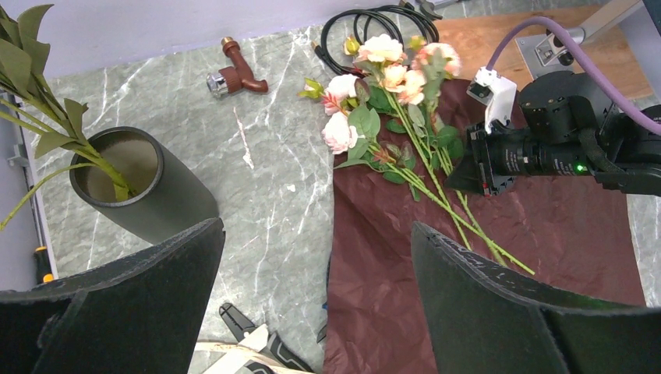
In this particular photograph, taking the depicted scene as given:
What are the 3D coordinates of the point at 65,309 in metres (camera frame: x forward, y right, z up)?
(0.061, -0.049, -0.022)

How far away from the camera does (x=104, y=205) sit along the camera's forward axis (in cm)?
25.9

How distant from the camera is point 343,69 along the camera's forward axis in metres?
0.57

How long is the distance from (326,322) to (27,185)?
0.48 meters

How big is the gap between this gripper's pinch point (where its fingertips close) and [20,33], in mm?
214

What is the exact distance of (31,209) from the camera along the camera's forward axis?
480 mm

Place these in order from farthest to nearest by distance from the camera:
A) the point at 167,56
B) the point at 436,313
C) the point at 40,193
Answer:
the point at 167,56
the point at 40,193
the point at 436,313

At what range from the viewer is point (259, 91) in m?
0.53

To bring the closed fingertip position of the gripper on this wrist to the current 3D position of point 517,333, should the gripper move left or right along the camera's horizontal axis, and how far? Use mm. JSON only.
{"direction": "right", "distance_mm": 43}

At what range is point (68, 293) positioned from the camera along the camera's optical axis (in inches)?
2.69

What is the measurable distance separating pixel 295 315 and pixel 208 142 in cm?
28.2

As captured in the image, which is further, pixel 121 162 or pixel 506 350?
pixel 121 162

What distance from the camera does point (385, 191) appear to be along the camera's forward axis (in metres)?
0.53

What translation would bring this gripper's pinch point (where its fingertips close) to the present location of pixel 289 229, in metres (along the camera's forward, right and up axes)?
(0.343, -0.052, -0.041)

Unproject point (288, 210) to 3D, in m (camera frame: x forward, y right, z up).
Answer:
(0.499, -0.061, -0.032)

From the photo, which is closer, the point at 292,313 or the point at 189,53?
the point at 292,313

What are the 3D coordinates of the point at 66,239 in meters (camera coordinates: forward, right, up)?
(0.439, -0.347, -0.067)

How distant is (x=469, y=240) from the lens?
1.741ft

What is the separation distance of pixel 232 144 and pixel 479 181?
36.1 cm

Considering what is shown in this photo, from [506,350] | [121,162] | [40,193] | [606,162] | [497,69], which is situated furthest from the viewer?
[497,69]

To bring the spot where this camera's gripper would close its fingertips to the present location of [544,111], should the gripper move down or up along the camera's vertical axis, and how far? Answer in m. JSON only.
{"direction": "up", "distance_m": 0.096}

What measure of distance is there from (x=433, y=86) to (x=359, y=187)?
0.597 feet

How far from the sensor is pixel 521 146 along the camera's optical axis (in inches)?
15.98

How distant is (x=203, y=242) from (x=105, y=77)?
0.51m

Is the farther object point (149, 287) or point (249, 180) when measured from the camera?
point (249, 180)

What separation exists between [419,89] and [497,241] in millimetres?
275

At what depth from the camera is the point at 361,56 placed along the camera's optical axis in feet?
1.66
